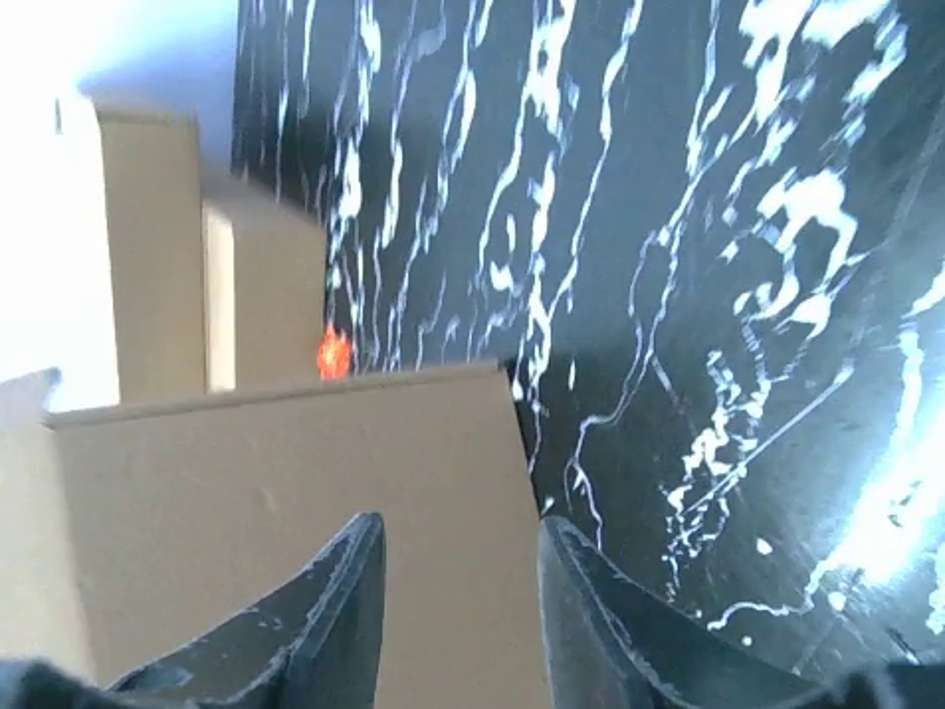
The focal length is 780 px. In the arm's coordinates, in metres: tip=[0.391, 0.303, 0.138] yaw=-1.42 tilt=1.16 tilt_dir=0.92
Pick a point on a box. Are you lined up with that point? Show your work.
Box: pixel (266, 246)
Spot straight below the gripper: (837, 460)
Error right in the image ≈ -0.355 m
Error up in the image ≈ 0.082 m
Image right, in the arm's axes = (cos(yaw), sin(yaw)) = (cos(-1.42), sin(-1.42)) = (0.150, -0.989)
Image up, in the arm's axes = (-sin(yaw), cos(yaw)) = (0.989, 0.150)
Move = error right × image right + error up × image up = -0.355 × (0.150, -0.989) + 0.082 × (0.989, 0.150) = (0.028, 0.363) m
New position = tip + move = (0.391, 0.303) + (0.028, 0.363) = (0.419, 0.666) m
Length of the move = √(0.028² + 0.363²) = 0.364 m
Lined up (within 0.02 m)? 0.364 ≥ 0.02, so no
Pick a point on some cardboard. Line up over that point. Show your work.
Cardboard: pixel (86, 539)
Spot straight below the gripper: (837, 460)
Error right in the image ≈ -0.151 m
Error up in the image ≈ -0.032 m
Image right, in the arm's axes = (cos(yaw), sin(yaw)) = (cos(-1.42), sin(-1.42)) = (0.150, -0.989)
Image up, in the arm's axes = (-sin(yaw), cos(yaw)) = (0.989, 0.150)
Move = error right × image right + error up × image up = -0.151 × (0.150, -0.989) + (-0.032) × (0.989, 0.150) = (-0.054, 0.145) m
New position = tip + move = (0.391, 0.303) + (-0.054, 0.145) = (0.337, 0.448) m
Length of the move = √((-0.054)² + 0.145²) = 0.155 m
Already lined up (within 0.02 m)? 0.155 ≥ 0.02, so no
